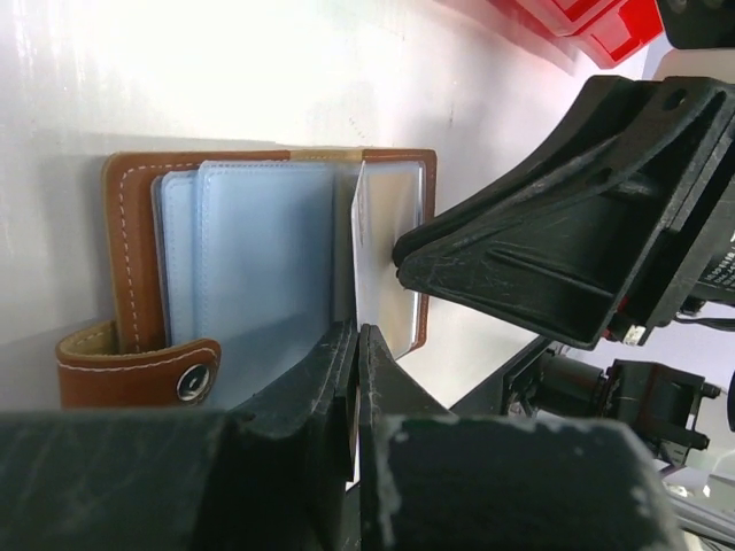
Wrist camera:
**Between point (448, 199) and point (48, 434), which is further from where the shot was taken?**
point (448, 199)

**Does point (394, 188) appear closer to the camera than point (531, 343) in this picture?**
yes

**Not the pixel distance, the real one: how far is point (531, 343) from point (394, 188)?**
around 323 millimetres

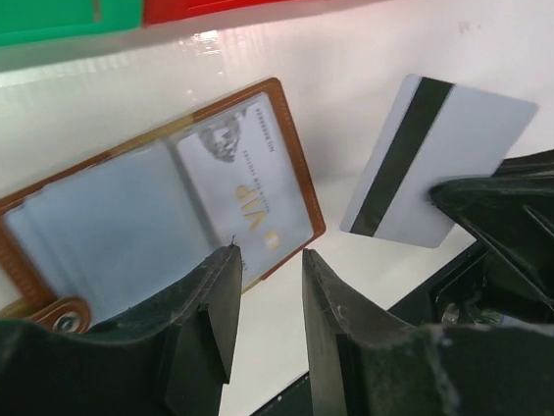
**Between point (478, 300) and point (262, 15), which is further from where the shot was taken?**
point (478, 300)

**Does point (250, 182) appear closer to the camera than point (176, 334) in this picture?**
no

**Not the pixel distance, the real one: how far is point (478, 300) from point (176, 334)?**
around 402 millimetres

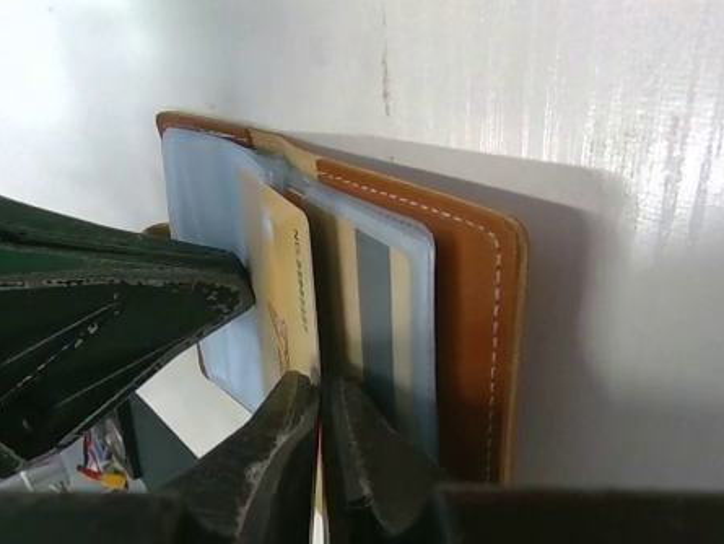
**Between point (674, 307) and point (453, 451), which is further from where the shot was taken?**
point (453, 451)

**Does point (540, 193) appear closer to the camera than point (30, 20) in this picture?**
yes

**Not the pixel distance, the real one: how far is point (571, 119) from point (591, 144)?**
around 5 millimetres

